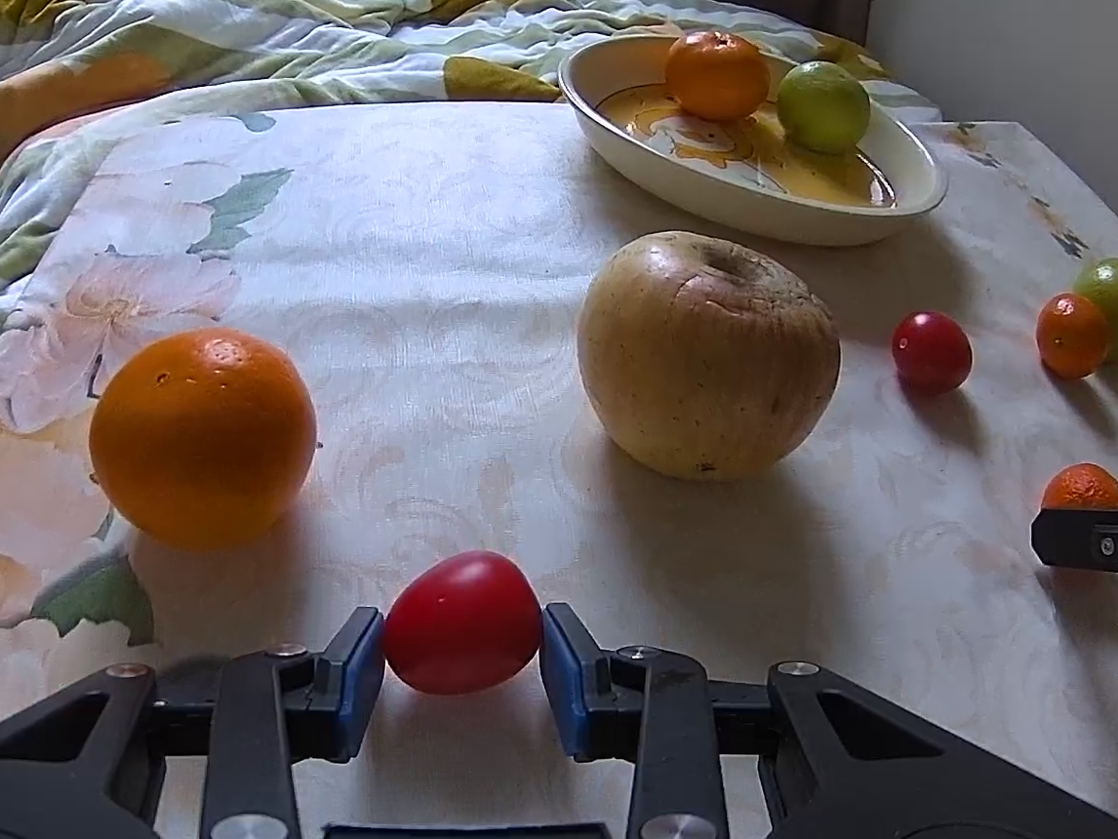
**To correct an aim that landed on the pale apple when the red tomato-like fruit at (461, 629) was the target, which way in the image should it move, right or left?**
Left

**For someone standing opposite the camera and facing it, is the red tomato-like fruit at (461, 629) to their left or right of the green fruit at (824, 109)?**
Right

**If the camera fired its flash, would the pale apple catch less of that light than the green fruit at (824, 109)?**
No

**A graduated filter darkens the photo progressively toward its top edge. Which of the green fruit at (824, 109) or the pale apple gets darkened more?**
The green fruit

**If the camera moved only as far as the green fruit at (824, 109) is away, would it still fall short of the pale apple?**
No

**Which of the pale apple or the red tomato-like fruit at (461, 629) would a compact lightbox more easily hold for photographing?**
The red tomato-like fruit

